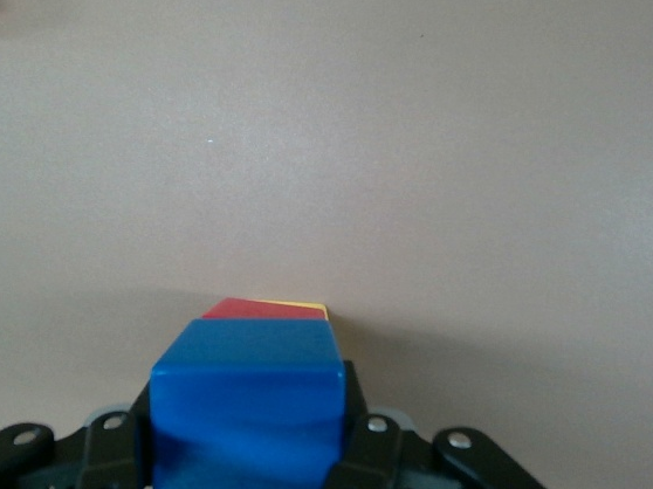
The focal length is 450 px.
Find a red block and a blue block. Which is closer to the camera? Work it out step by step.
Red block: pixel (232, 308), depth: about 24.0 cm
Blue block: pixel (247, 392), depth: about 12.2 cm
Compare the depths: 12.2 < 24.0
Closer to the camera: blue block
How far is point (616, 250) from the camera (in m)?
0.26
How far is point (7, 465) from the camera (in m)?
0.10
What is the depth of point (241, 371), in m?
0.12
